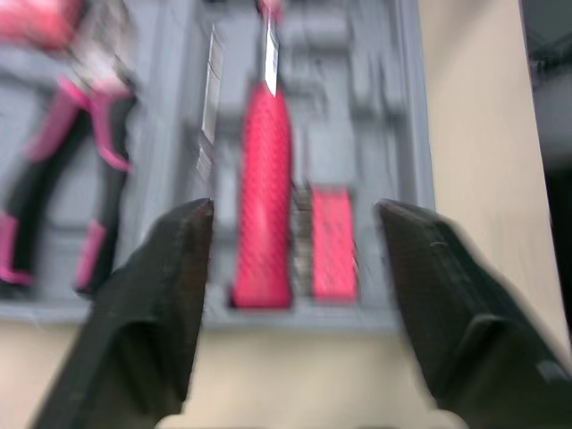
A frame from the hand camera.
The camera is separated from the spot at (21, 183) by one hundred fifty-nine millimetres.
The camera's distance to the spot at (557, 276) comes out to one hundred fifty-three millimetres.
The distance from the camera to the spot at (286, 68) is one hundred eighty-four millimetres.
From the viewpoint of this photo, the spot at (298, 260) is one hundred fifty-three millimetres away.
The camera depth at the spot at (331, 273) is one hundred forty millimetres.
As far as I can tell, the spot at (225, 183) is one hundred sixty-one millimetres from the camera.
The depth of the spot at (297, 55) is one hundred eighty-six millimetres.
